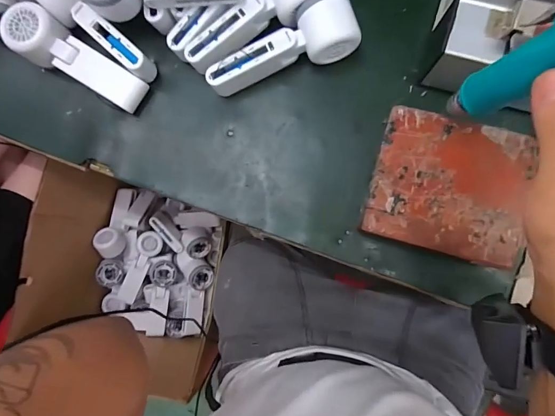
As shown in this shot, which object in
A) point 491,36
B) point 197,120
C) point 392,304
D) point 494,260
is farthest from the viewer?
point 392,304

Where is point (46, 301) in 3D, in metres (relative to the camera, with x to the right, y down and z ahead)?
(-0.435, 0.175, 0.692)

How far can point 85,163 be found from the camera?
0.426m

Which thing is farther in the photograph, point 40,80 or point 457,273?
point 40,80

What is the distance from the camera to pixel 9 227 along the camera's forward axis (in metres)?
0.725

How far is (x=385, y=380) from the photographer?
1.318 feet

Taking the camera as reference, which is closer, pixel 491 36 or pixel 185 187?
pixel 491 36

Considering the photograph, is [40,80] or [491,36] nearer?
[491,36]

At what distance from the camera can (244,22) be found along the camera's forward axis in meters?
0.376

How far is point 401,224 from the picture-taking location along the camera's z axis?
35.6 cm

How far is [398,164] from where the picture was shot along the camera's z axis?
1.171ft

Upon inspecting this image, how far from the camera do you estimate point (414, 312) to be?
533mm

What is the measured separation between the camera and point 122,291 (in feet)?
2.752

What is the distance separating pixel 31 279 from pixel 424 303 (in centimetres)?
65.2

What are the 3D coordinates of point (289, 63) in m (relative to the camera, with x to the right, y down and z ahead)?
(0.013, -0.163, 0.399)

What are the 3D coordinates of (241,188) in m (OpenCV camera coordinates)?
(-0.042, -0.024, 0.419)

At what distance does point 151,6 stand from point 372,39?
0.249m

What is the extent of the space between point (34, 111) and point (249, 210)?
0.969 ft

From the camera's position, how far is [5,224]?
712 mm

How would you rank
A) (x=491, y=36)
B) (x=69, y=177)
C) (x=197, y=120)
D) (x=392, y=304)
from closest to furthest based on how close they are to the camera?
1. (x=491, y=36)
2. (x=197, y=120)
3. (x=392, y=304)
4. (x=69, y=177)

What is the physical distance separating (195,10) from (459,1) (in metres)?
0.262

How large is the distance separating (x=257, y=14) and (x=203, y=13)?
0.192 ft

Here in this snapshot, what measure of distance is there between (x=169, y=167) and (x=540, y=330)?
1.235ft
